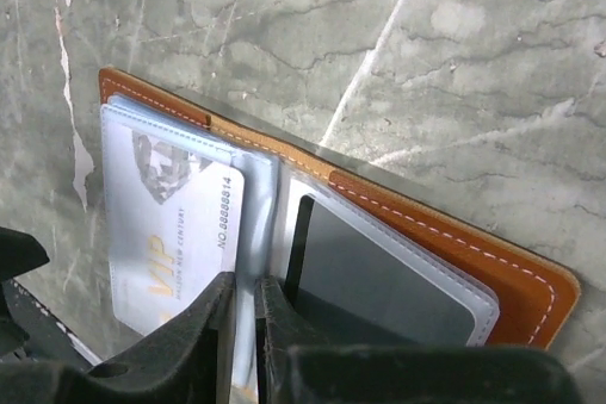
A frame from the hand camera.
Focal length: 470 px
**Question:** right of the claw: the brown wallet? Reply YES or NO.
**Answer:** YES

